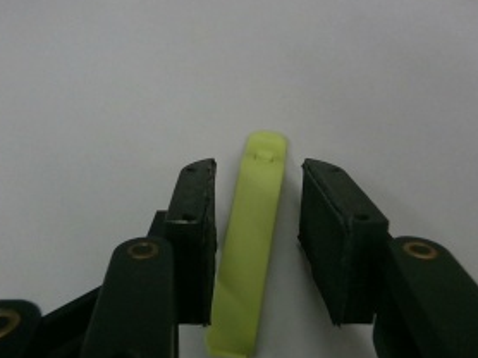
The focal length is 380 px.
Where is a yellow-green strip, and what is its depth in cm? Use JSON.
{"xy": [248, 245], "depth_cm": 10.5}
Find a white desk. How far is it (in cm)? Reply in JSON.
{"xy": [36, 64], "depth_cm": 14.3}
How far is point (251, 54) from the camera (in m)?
0.137
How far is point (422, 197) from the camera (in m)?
0.114
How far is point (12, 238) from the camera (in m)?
0.119
